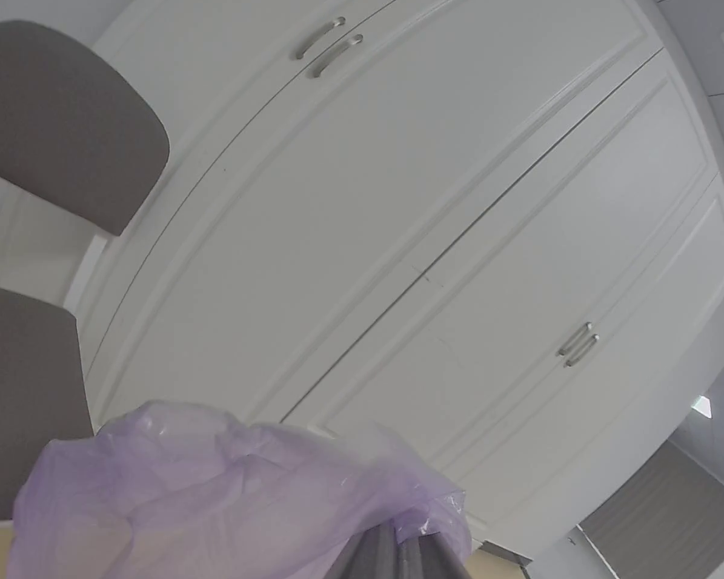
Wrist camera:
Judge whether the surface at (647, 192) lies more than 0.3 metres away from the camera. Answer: yes
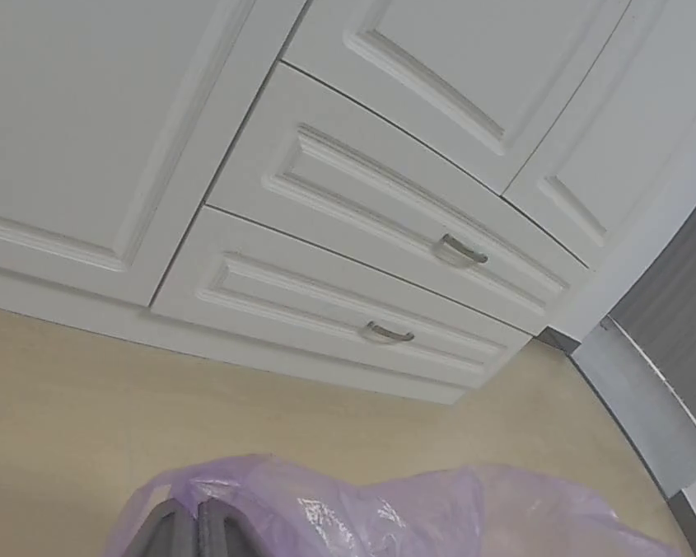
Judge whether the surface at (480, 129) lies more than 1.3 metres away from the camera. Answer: no
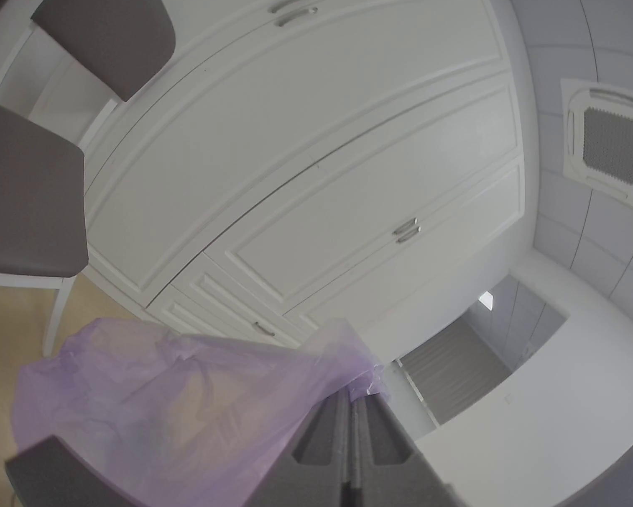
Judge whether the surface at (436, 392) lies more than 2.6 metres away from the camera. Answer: yes
